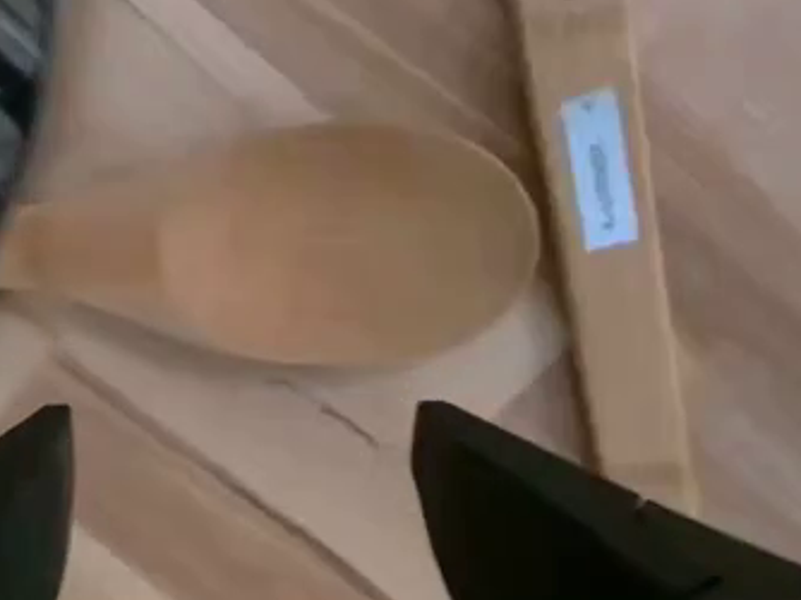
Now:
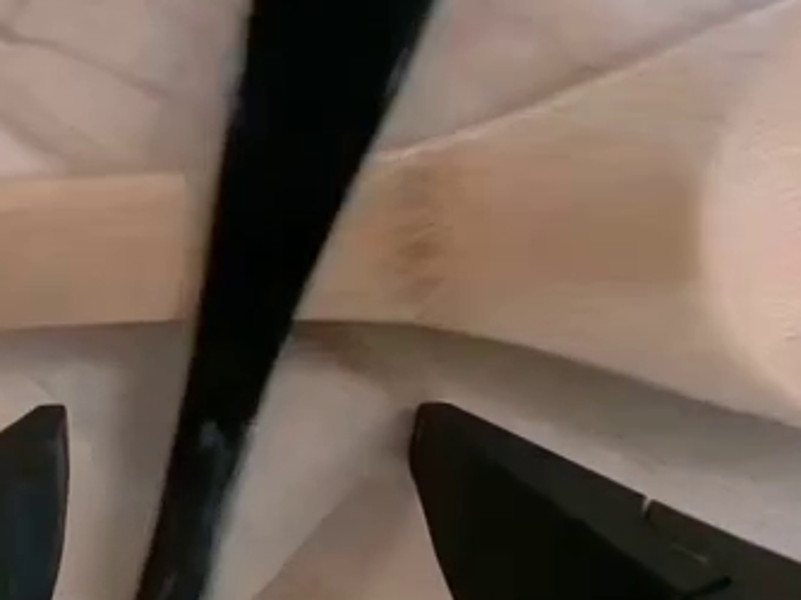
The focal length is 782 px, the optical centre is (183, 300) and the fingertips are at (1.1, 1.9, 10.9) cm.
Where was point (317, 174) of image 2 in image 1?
out of view
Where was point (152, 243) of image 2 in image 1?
out of view
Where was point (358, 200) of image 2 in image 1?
[6, 229]
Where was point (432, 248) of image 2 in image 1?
[43, 255]
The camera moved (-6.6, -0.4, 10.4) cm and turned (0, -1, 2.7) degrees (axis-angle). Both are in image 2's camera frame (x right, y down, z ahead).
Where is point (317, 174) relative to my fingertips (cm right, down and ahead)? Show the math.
Match in image 1: out of view, so can't triangulate
Depth: about 10.7 cm
Right of the camera = (x - centre x) * depth / focal length = (317 - 183) * 10.7 / 782 = 1.8 cm
Down from the camera = (y - centre y) * depth / focal length = (174 - 300) * 10.7 / 782 = -1.7 cm
From the fingertips = (right, down, depth) - fingertips = (1.8, -1.7, 10.7) - (1.1, 1.9, 10.9) = (0.7, -3.6, -0.2) cm
Would closing now pinch that exact spot? no
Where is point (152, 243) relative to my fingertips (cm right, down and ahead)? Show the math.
Match in image 1: out of view, so can't triangulate
Depth: about 10.8 cm
Right of the camera = (x - centre x) * depth / focal length = (152 - 183) * 10.8 / 782 = -0.4 cm
Down from the camera = (y - centre y) * depth / focal length = (243 - 300) * 10.8 / 782 = -0.8 cm
From the fingertips = (right, down, depth) - fingertips = (-0.4, -0.8, 10.8) - (1.1, 1.9, 10.9) = (-1.5, -2.7, -0.1) cm
Would closing now pinch that exact spot? no
